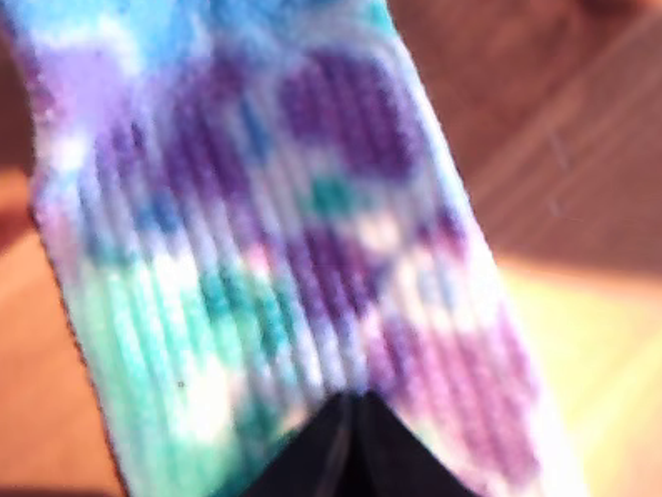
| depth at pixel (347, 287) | 136 mm. |
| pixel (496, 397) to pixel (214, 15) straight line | 86 mm. |
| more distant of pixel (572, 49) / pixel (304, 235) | Pixel (572, 49). |
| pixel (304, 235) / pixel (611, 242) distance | 64 mm. |
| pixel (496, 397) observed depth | 135 mm. |
